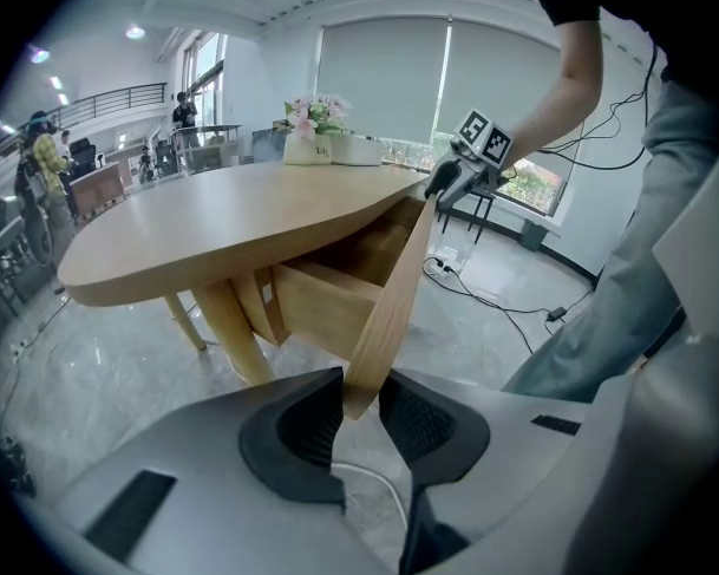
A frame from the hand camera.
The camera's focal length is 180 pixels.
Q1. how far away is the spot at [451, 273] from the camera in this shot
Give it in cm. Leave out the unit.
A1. 93.6

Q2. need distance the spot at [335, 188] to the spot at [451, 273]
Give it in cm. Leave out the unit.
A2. 94.3

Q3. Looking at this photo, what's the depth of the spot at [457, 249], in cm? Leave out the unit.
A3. 123.3

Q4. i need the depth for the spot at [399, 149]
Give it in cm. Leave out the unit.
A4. 195.1

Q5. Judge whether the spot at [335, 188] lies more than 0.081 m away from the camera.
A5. Yes.

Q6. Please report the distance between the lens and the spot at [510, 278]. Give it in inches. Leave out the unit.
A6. 39.9

